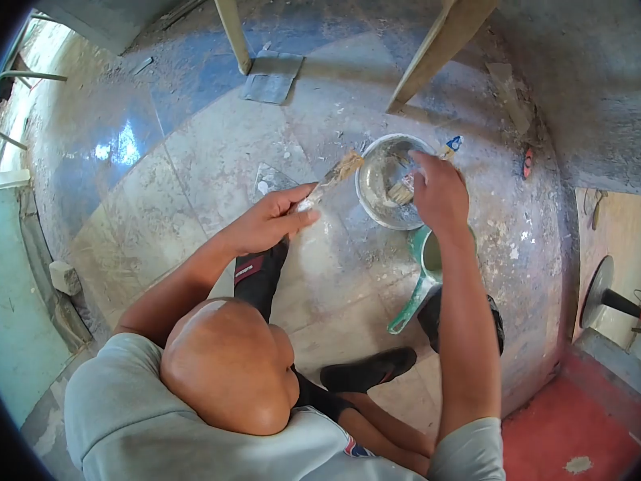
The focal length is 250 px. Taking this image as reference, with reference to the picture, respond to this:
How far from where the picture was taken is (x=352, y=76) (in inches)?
18.88

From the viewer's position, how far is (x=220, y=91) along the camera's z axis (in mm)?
480

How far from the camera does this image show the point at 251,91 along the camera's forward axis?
474 millimetres

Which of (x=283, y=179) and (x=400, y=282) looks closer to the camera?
(x=283, y=179)

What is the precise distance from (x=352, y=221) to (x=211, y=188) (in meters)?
0.34

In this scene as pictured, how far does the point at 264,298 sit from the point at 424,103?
23.33 inches

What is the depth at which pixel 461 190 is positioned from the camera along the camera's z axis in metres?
0.32

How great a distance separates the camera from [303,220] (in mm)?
329

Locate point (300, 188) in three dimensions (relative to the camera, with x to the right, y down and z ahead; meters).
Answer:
(-0.028, -0.071, 0.331)

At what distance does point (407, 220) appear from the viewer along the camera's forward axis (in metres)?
0.53

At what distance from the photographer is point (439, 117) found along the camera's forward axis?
50.1 cm

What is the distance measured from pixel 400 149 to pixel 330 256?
293 millimetres

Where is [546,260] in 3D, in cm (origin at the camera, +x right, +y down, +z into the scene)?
(80.0, 8.4, 59.7)

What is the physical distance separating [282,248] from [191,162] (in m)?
0.31

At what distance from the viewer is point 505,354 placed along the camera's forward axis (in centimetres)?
67.9

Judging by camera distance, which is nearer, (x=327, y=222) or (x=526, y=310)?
(x=327, y=222)

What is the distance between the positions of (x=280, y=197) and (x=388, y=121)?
345 mm

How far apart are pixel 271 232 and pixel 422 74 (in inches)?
14.44

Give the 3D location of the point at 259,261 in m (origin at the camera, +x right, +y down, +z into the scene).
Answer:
(-0.132, 0.045, 0.523)

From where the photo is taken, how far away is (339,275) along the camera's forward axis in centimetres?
58.7
